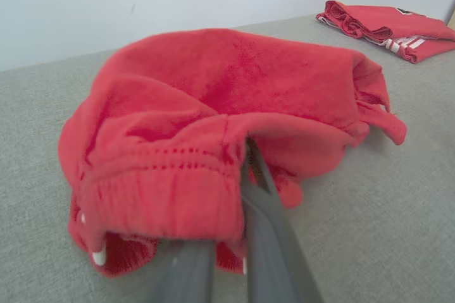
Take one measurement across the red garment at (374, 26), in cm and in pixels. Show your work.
Actual span: about 20.2 cm
Edges: (324, 11), (452, 49)
Apparent span = sqrt((452 - 324)^2 + (49 - 11)^2) = 134 px
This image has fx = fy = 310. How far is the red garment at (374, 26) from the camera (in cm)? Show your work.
Distance from the camera = focal length * actual span / apparent span = 310 * 20.2 / 134 = 46.7 cm
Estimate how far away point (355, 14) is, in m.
0.471
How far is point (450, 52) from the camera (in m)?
0.453
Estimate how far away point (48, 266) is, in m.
0.165
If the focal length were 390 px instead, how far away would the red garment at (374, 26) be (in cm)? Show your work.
Distance from the camera = focal length * actual span / apparent span = 390 * 20.2 / 134 = 58.8 cm
